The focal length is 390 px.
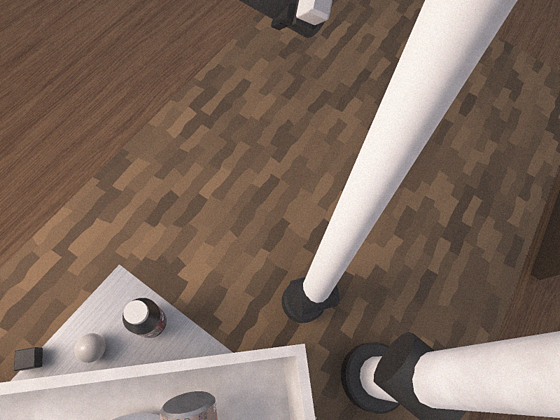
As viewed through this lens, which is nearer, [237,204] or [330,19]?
[237,204]

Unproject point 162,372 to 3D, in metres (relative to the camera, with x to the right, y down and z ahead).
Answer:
(-0.154, 0.212, 0.506)

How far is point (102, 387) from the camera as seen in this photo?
59.0cm

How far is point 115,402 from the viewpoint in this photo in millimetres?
585

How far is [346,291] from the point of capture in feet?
2.324

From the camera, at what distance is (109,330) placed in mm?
623

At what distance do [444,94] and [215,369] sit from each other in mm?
547

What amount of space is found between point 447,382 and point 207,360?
297 mm

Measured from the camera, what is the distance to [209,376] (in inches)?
24.34

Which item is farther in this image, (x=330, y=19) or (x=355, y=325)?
(x=330, y=19)

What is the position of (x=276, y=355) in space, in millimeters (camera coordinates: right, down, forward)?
(-5, 202, 535)

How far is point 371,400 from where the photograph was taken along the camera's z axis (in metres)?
0.614

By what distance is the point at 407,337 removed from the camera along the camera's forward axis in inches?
20.01

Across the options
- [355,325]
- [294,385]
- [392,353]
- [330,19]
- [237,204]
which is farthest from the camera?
[330,19]

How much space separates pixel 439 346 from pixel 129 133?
5.207ft

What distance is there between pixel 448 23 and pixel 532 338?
0.872 feet

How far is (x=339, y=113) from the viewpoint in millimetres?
856

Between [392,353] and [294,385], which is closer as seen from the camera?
[392,353]

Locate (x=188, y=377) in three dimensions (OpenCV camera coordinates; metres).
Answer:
(-0.145, 0.266, 0.613)

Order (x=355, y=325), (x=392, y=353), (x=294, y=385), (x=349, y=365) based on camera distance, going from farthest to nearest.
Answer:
1. (x=355, y=325)
2. (x=349, y=365)
3. (x=294, y=385)
4. (x=392, y=353)

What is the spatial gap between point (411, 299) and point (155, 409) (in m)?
0.475

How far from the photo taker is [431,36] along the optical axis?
8.30 inches

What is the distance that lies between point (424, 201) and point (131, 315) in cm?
60.0
